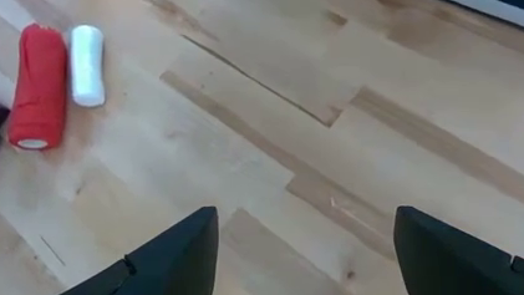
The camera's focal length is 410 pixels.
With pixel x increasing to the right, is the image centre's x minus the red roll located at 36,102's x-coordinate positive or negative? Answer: Positive.
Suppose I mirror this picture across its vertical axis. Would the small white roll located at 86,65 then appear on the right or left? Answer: Right.
